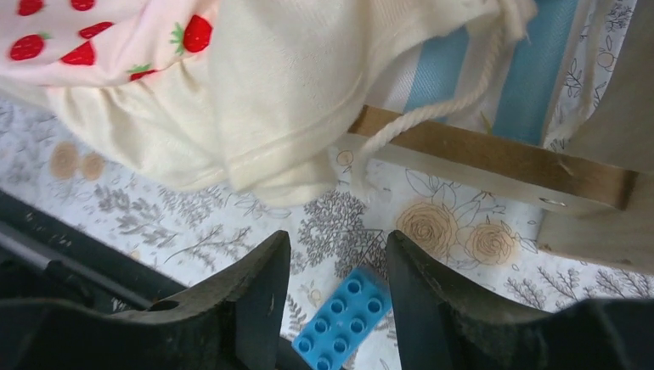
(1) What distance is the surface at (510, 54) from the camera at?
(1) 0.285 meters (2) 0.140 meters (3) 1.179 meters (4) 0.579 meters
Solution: (2)
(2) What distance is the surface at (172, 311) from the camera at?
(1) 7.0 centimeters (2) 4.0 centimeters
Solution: (1)
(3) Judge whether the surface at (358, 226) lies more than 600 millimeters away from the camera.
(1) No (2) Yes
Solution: (1)
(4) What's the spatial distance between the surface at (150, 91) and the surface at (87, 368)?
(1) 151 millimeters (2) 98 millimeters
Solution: (1)
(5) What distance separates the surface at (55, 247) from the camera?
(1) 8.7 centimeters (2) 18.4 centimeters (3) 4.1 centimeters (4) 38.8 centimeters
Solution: (4)
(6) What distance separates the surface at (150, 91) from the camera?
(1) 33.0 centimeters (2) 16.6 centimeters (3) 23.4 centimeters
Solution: (2)
